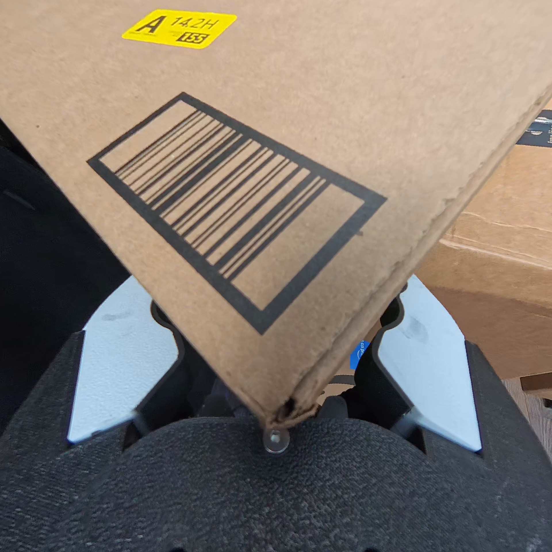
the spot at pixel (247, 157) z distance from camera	2.5 inches.
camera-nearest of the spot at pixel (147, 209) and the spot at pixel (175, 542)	The spot at pixel (175, 542).
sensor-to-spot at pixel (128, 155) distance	2.7 inches.
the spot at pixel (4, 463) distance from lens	1.9 inches.
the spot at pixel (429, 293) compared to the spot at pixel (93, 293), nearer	The spot at pixel (429, 293).
